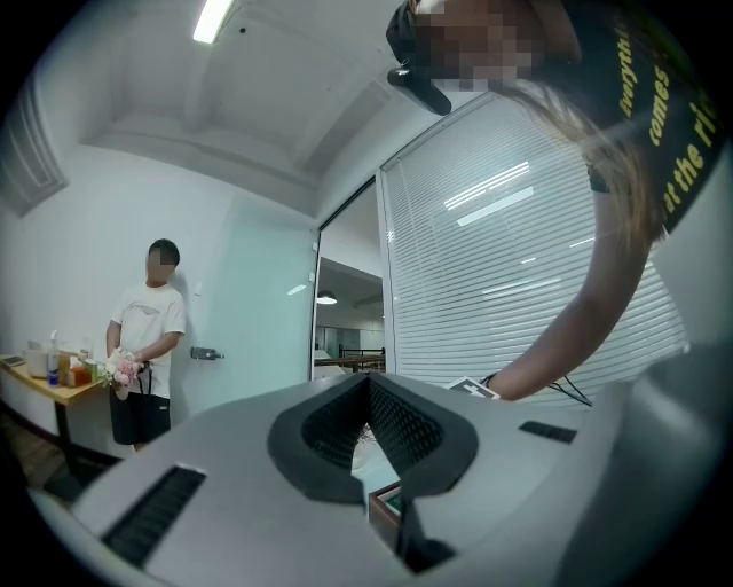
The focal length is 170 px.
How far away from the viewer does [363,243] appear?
2.434 metres

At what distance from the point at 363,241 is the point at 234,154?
198.7 centimetres

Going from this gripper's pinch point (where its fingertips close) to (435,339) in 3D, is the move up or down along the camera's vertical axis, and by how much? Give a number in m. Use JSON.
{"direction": "down", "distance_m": 0.137}

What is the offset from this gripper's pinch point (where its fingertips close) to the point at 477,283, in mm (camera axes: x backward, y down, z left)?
(-452, -81, -388)

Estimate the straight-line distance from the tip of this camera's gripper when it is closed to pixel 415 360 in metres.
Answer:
0.639

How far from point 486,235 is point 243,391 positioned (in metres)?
1.680

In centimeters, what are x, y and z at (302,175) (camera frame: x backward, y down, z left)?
(-190.8, -148.7, 82.9)

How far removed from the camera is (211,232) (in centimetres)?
102.8

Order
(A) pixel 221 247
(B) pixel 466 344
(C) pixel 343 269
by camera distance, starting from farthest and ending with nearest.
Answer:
(C) pixel 343 269 > (A) pixel 221 247 > (B) pixel 466 344

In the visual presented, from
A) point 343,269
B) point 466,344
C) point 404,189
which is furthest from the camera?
point 343,269

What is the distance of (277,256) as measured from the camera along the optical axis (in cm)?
138.9

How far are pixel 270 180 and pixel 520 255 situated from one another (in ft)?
7.607

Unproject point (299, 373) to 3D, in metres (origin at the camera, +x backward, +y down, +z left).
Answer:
(-1.312, 0.686, 0.567)

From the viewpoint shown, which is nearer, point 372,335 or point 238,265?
point 238,265

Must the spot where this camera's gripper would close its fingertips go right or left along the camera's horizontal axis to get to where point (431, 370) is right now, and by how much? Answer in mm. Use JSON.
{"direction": "right", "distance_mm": 241}

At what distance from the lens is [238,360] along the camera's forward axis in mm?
1017

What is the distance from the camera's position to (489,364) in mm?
473

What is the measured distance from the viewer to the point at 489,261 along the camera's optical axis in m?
0.540

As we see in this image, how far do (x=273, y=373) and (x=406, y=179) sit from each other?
164.8cm

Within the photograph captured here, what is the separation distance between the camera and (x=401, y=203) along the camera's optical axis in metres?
0.926

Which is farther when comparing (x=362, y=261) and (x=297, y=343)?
(x=362, y=261)

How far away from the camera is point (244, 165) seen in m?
1.425

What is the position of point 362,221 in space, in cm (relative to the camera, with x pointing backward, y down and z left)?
(-247.7, -104.1, 7.3)

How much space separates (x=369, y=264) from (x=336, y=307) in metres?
1.986

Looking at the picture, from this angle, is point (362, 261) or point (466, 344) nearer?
point (466, 344)

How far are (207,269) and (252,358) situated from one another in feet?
2.380

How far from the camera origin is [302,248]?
5.165 ft
